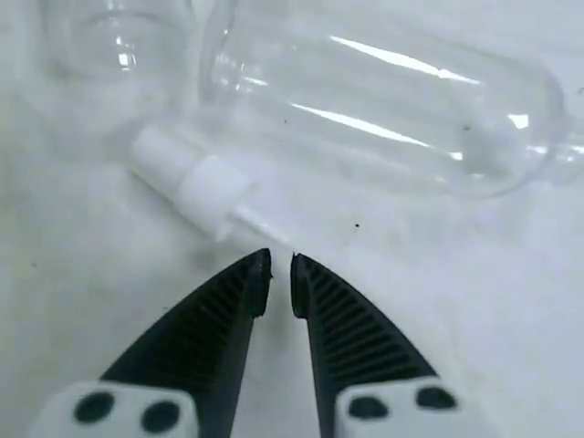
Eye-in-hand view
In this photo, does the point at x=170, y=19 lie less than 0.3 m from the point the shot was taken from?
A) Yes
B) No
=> A
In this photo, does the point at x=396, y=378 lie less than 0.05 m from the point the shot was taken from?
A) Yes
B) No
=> B
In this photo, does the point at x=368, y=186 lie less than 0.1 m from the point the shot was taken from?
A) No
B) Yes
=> A
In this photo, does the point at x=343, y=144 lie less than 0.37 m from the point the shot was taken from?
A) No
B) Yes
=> B
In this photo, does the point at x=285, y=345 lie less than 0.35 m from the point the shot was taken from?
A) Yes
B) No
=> A
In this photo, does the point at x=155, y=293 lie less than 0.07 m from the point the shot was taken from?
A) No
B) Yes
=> A
